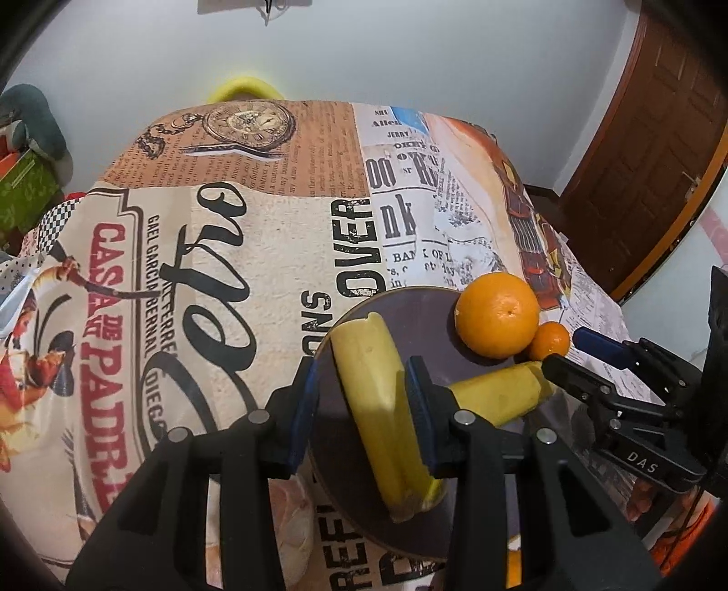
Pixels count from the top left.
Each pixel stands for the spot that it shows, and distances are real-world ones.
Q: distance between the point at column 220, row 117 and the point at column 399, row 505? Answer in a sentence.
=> Measured in 3D, the distance from the point at column 220, row 117 to the point at column 399, row 505 is 17.1 in.
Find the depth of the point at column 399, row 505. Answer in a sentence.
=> Looking through the camera, the point at column 399, row 505 is about 4.0 in away.
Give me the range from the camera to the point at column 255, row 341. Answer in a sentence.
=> By my estimate, the point at column 255, row 341 is 6.9 in from the camera.
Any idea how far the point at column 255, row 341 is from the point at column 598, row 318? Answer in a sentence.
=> The estimated distance from the point at column 598, row 318 to the point at column 255, row 341 is 13.9 in.
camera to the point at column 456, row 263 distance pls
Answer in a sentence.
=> The depth of the point at column 456, row 263 is 10.1 in.
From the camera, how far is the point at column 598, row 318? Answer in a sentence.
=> Seen from the camera, the point at column 598, row 318 lies at a depth of 9.6 in.
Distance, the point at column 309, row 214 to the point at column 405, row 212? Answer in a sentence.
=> The 3D distance between the point at column 309, row 214 and the point at column 405, row 212 comes to 3.8 in.
